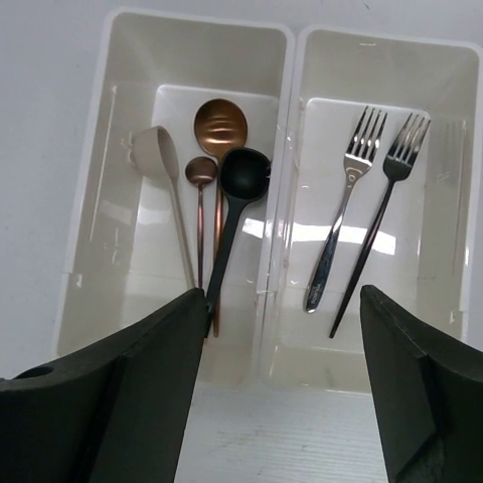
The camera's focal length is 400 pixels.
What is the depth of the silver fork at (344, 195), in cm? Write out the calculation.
Real size ≈ 18.2 cm
Edge pixels: (304, 302), (373, 120)
Size in the image = √((373 - 304)² + (302 - 120)²) = 195 px
Distance from the camera = focal length · real size / size in the image = 400 · 18.2 / 195 = 37.3 cm
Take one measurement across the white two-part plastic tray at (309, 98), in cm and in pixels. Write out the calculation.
Real size ≈ 25.1 cm
Edge pixels: (257, 376), (287, 29)
Size in the image = √((287 - 257)² + (376 - 29)²) = 348 px
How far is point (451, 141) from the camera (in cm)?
33.0
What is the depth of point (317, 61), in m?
0.33
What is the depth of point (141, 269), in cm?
36.5
